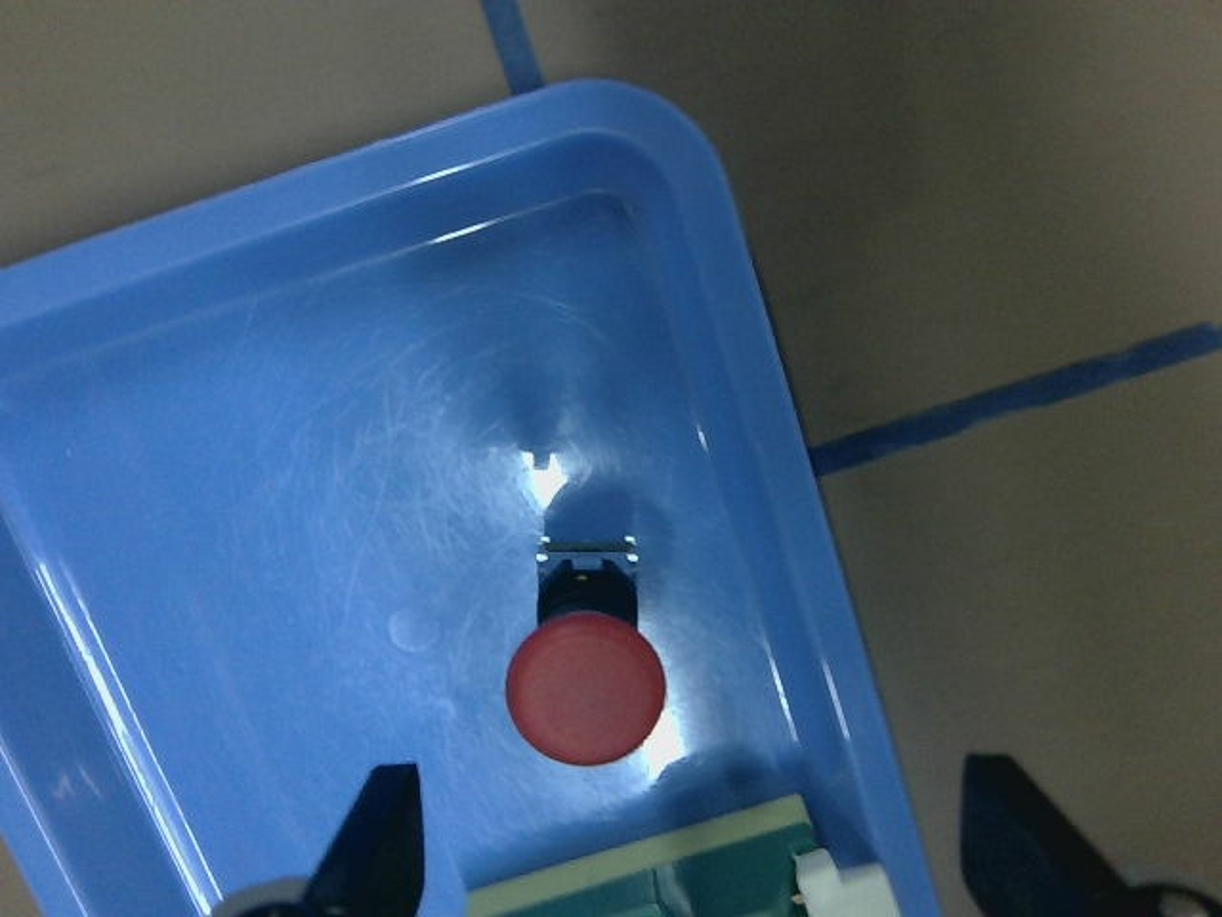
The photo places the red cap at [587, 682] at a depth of 210 mm.
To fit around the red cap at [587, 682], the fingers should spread 37 mm.
